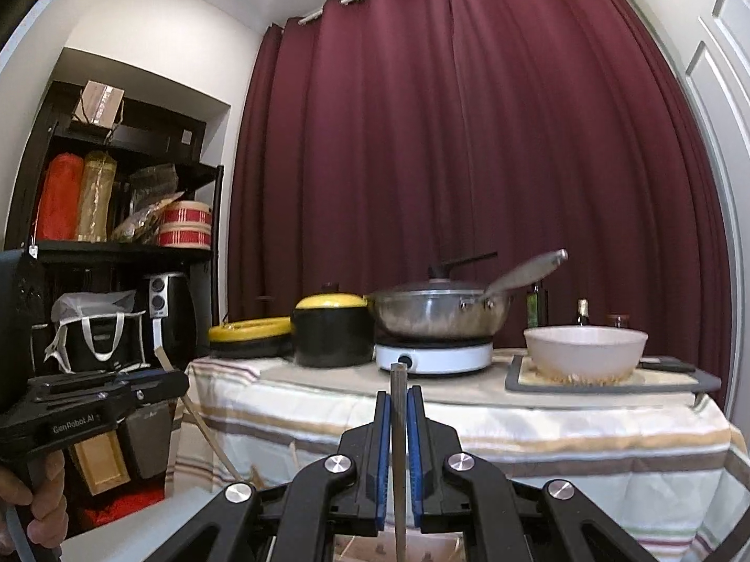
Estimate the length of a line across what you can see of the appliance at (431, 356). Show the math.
Actual span: about 23.8 cm
Edge pixels: (375, 355), (492, 358)
Span in the image = sqrt((492 - 375)^2 + (358 - 355)^2) = 117 px
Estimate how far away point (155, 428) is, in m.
0.768
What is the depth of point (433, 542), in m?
0.299
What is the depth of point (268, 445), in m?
0.595
